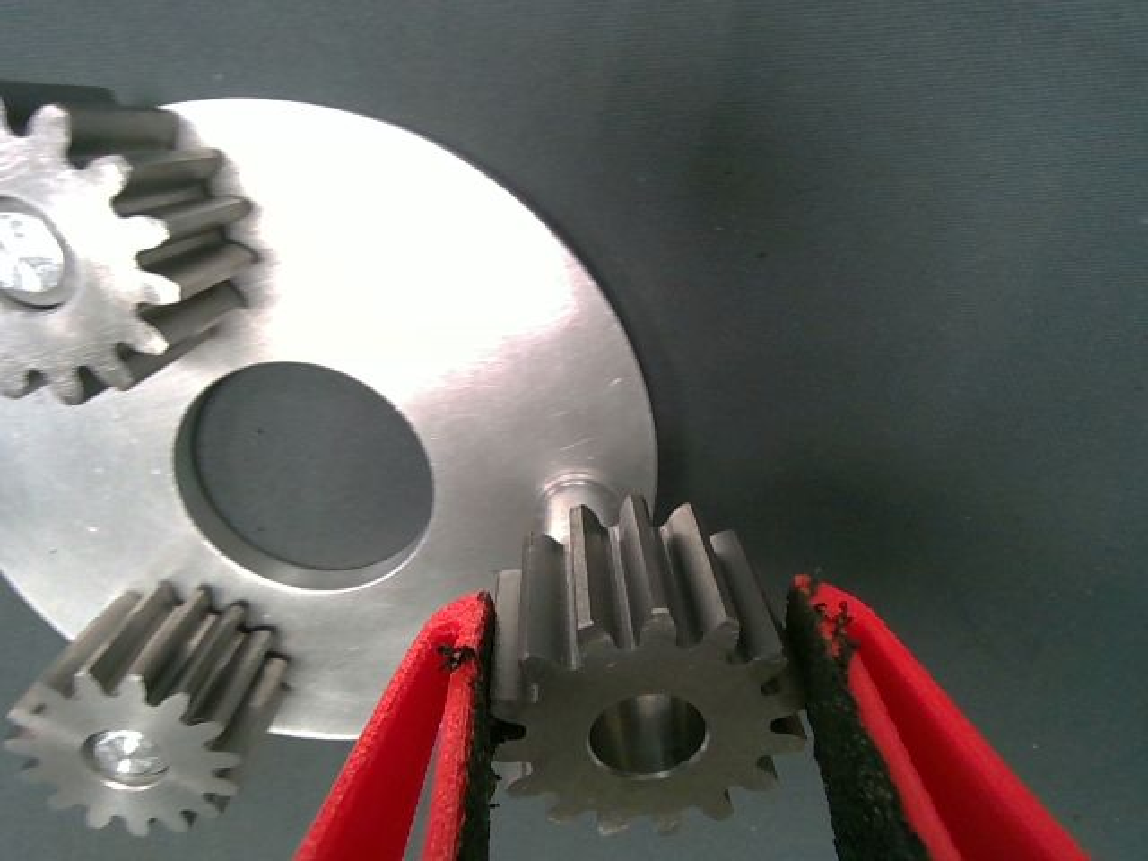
Can the hand, opened 2 centimetres, get around the smaller gear @ (644, 691)?
[A] No
[B] Yes
A
